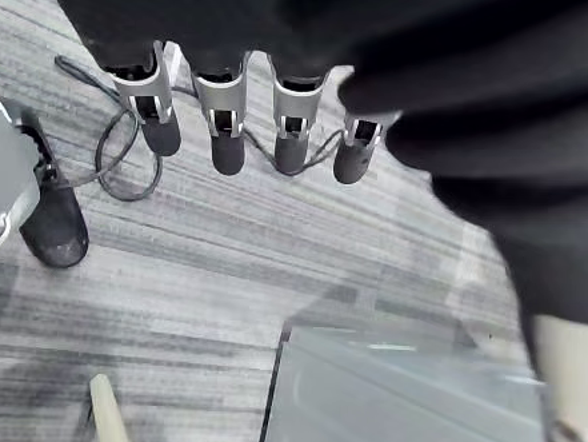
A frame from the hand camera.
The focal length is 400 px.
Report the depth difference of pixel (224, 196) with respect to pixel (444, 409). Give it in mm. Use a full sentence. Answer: Taking pixel (444, 409) as the reference, pixel (224, 196) is farther away by 232 mm.
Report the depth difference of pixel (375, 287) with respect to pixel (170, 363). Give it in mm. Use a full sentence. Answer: Taking pixel (170, 363) as the reference, pixel (375, 287) is farther away by 162 mm.
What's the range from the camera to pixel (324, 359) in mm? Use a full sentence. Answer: The range from the camera to pixel (324, 359) is 607 mm.
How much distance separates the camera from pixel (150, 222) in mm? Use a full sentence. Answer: Pixel (150, 222) lies at roughly 580 mm from the camera.
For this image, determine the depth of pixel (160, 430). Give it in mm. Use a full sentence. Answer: The z-distance from the camera to pixel (160, 430) is 584 mm.
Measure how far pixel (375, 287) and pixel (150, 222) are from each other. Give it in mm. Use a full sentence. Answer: The vector from pixel (375, 287) to pixel (150, 222) has a length of 416 mm.
